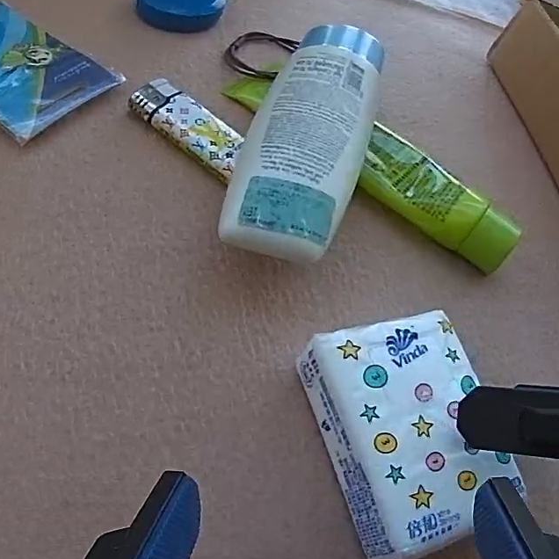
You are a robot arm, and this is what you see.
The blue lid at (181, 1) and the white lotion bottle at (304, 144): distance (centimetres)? 14.3 cm
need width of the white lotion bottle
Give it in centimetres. 4.5 cm
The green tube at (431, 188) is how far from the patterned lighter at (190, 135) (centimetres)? 10.6 cm
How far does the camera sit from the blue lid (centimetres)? 24.1 cm
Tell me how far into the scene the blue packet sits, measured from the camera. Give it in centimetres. 18.8 cm
